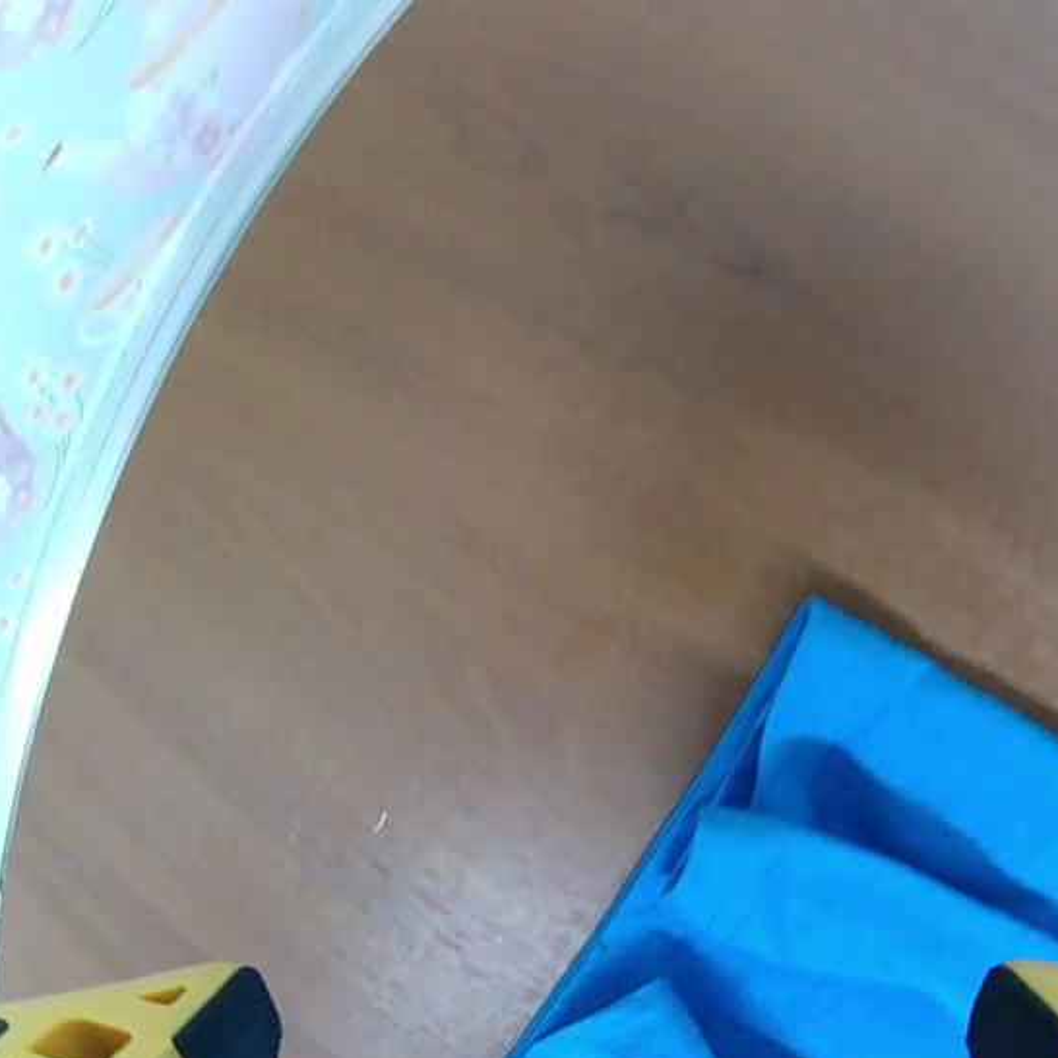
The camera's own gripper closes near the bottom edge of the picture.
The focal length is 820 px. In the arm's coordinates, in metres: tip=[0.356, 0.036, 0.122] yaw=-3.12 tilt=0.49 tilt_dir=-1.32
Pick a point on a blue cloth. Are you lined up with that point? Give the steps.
Blue cloth: at (878, 840)
Where the gripper would land: (698, 806)
Error right in the picture: about 0.045 m
Error up in the picture: about -0.008 m
Picture right, in the arm's axes = (cos(yaw), sin(yaw)) = (cos(-3.12), sin(-3.12)) = (-1.000, -0.022)
Picture up, in the arm's axes = (-sin(yaw), cos(yaw)) = (0.022, -1.000)
Move = error right * picture right + error up * picture up = 0.045 * (-1.000, -0.022) + (-0.008) * (0.022, -1.000) = (-0.045, 0.007) m
New position = tip + move = (0.356, 0.036) + (-0.045, 0.007) = (0.311, 0.043) m
Distance to move = sqrt((-0.045)^2 + 0.007^2) = 0.046 m
Lined up (within 0.02 m)? 0.046 >= 0.02, so no
